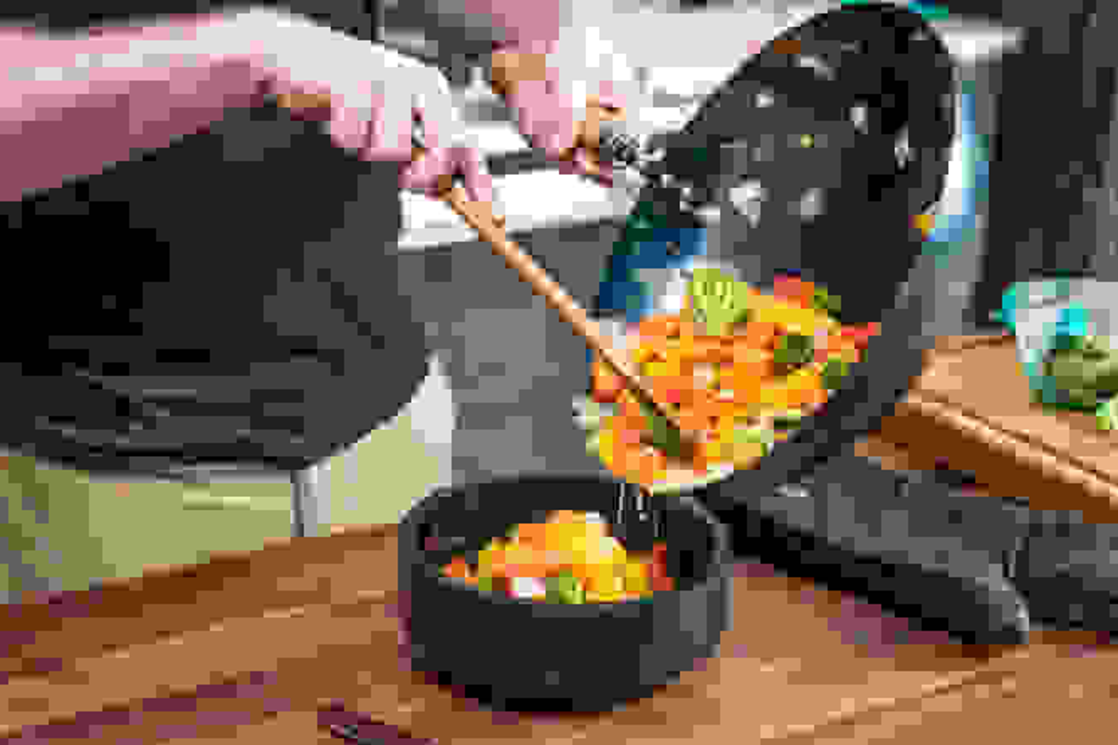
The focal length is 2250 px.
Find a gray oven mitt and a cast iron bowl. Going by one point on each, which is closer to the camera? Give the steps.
Gray oven mitt: pixel (971, 556), depth ≈ 117.6 cm
Cast iron bowl: pixel (544, 630), depth ≈ 104.7 cm
Compare the depths: 104.7 < 117.6
Closer: cast iron bowl
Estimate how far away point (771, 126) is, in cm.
123.8
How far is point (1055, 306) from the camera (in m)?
1.450
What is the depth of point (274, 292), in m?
1.368
